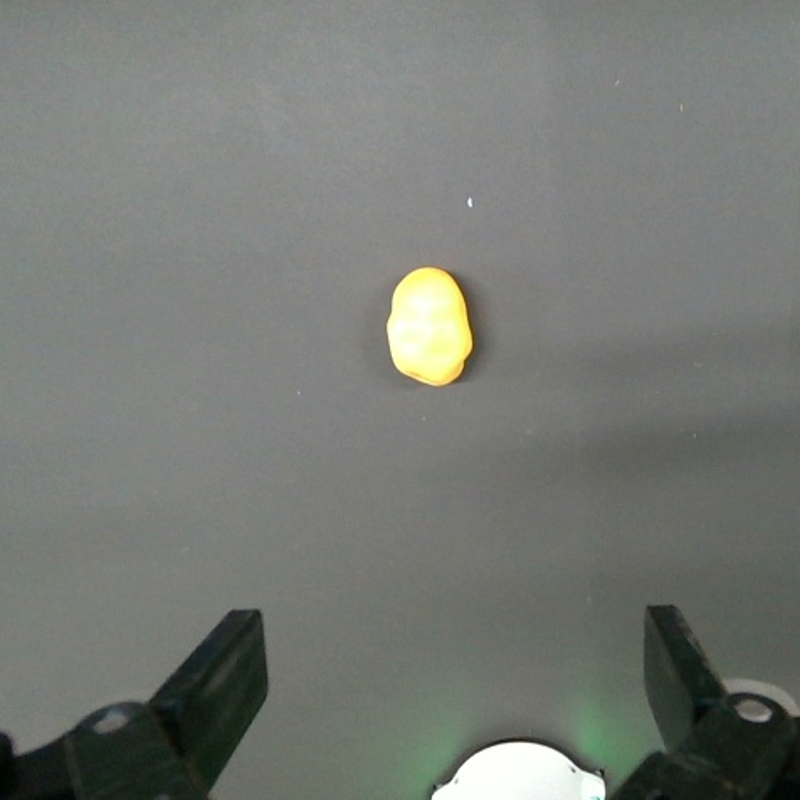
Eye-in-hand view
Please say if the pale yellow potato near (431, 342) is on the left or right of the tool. left
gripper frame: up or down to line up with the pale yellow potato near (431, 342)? up
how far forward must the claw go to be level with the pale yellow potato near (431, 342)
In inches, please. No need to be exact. 14 inches
